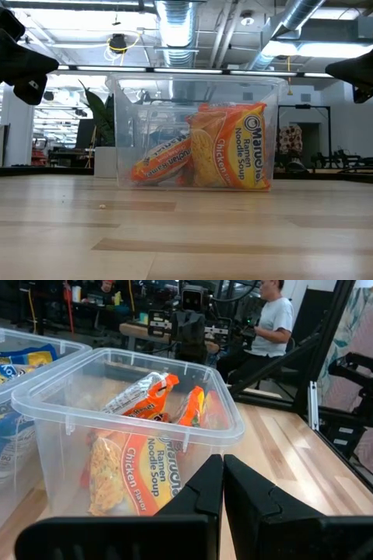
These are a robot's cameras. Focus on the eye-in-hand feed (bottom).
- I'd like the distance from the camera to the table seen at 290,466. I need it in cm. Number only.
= 47.2
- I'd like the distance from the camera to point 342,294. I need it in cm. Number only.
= 64.4
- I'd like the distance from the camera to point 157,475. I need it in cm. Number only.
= 23.2
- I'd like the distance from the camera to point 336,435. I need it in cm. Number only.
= 82.5
